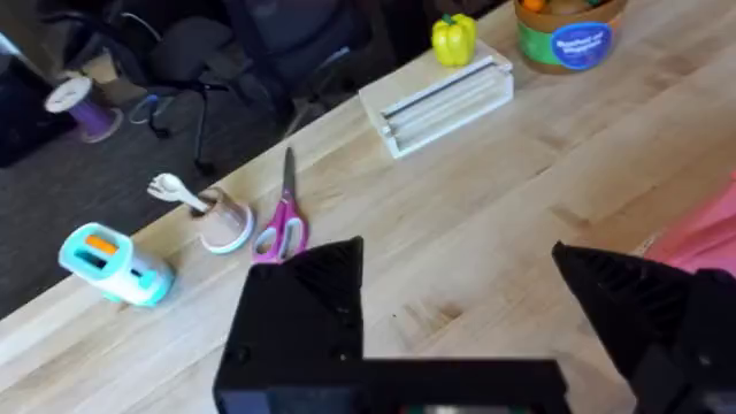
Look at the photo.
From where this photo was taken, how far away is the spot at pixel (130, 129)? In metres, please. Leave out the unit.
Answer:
2.433
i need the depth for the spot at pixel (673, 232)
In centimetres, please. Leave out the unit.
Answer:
32.9
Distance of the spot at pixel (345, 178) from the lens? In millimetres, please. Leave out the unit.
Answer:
582
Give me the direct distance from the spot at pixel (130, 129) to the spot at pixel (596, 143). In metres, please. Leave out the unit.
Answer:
2.570
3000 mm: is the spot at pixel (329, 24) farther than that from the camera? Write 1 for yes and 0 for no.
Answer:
0
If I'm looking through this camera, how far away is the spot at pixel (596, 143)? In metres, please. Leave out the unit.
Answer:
0.485
